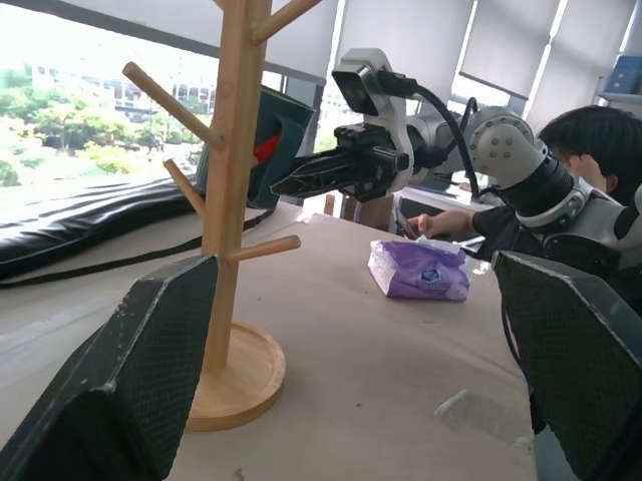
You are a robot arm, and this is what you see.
Input: What's the depth of point (5, 282) in this frame (centimetres)? Answer in JSON.
Output: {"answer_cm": 40.7}
Input: Tell me the distance from the camera to point (462, 397). Answer in centimetres. Answer in JSON.
Output: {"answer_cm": 34.8}
Input: Depth-wise, point (477, 405) or point (613, 352): which comes first? Answer in JSON.
Output: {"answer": "point (613, 352)"}
Input: If you stretched a string from point (462, 397) straight to point (275, 194), how long would it be (centimetres)? Answer in JSON.
Output: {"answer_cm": 24.2}
Input: How far away does point (364, 55) sit from the point where this was shot (centimetres)? Answer in JSON.
Output: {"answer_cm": 30.7}
